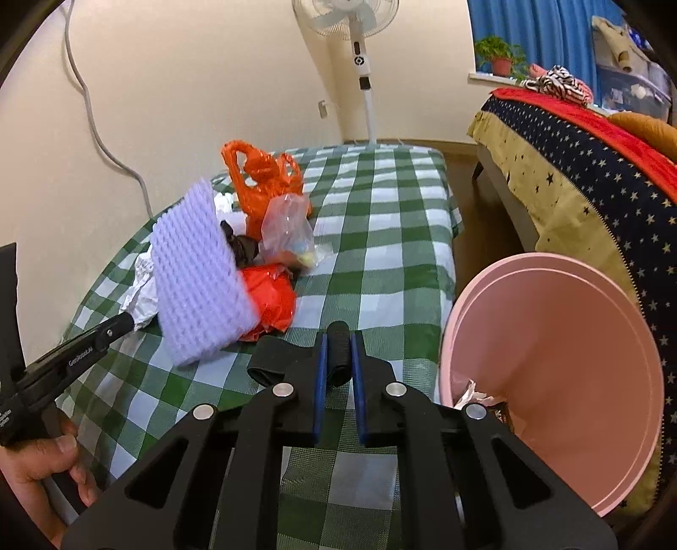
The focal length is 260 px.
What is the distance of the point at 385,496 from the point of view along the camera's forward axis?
0.300 ft

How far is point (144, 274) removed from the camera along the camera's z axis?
0.686ft

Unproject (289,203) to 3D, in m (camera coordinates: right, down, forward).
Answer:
(-0.034, -0.053, 0.176)

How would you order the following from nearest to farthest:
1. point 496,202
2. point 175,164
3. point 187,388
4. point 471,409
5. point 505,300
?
point 471,409 → point 187,388 → point 505,300 → point 175,164 → point 496,202

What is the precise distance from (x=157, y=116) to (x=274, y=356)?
0.505 metres

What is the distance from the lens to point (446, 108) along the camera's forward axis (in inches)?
43.35

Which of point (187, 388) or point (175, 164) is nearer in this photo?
point (187, 388)

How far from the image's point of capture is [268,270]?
0.672 feet

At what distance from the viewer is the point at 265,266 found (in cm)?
21.1

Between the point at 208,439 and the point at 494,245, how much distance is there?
0.898 meters

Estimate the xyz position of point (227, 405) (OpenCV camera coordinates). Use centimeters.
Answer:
(-7.4, 8.5, 14.7)

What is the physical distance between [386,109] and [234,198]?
1209 mm

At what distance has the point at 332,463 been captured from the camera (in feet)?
0.366

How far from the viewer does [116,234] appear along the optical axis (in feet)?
1.022

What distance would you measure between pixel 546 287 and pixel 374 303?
0.638 feet

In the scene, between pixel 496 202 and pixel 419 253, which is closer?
pixel 419 253

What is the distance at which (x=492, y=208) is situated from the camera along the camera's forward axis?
88.2cm

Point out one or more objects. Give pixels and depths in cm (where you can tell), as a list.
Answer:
- clear bag [288, 229]
- black rolled scrap [339, 351]: 11.4 cm
- pink bin [550, 360]: 24.4 cm
- grey cable [103, 146]
- star-patterned bed cover [593, 178]
- standing fan [360, 51]
